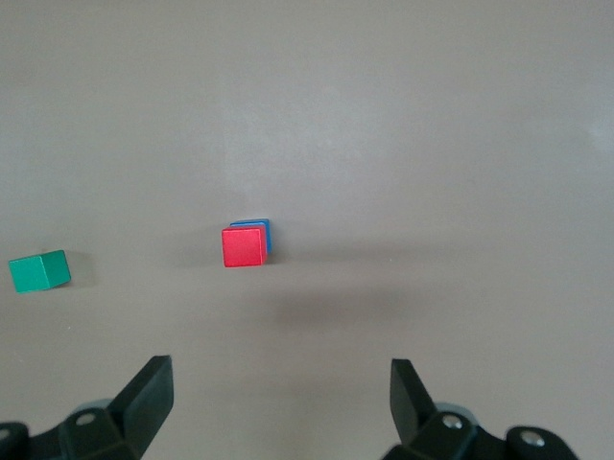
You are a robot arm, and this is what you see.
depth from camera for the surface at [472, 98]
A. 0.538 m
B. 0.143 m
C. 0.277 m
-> A
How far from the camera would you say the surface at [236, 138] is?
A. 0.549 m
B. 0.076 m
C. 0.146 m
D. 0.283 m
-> A
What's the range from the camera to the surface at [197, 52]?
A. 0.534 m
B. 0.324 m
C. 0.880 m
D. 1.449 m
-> A
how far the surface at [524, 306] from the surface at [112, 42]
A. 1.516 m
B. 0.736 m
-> B
